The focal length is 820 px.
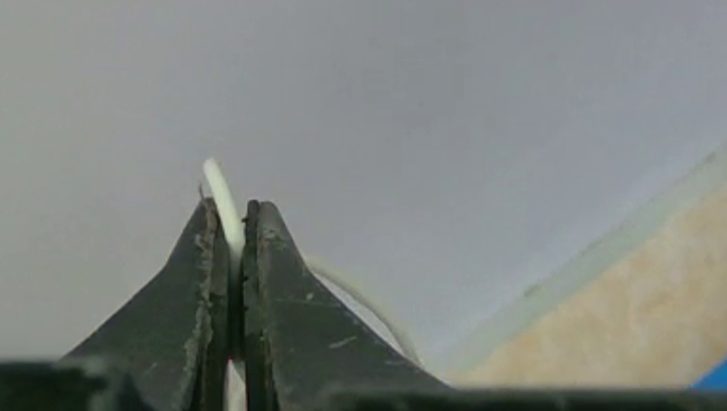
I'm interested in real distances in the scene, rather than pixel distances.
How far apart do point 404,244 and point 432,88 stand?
4.73 inches

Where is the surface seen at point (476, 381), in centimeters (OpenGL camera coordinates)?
(7.6, -12.2, -61.4)

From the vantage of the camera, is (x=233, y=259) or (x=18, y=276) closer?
(x=233, y=259)

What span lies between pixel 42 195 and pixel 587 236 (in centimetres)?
40.0

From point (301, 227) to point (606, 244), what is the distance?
0.239 m

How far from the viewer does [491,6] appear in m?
0.490

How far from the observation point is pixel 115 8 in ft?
1.279

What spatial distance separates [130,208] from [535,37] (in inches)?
10.52

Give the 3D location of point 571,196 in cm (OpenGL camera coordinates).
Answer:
(14.7, 0.8, -62.2)

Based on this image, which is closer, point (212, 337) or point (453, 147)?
point (212, 337)

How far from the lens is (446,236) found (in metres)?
0.591

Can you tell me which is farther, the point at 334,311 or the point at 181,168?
the point at 181,168

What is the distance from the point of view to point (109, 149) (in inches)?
17.09

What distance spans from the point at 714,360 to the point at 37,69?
441 mm

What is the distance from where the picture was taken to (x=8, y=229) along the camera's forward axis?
1.429 ft

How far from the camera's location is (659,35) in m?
0.563

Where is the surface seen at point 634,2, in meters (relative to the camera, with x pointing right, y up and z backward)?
(0.169, 0.129, -0.537)

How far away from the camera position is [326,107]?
48.2cm

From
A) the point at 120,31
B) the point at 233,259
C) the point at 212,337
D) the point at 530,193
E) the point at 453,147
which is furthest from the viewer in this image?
the point at 530,193

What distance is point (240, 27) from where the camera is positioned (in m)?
0.426

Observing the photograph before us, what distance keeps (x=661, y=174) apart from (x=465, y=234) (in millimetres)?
160

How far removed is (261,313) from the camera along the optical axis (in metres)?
0.095

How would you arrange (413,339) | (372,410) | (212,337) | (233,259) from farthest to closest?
(413,339) → (233,259) → (212,337) → (372,410)
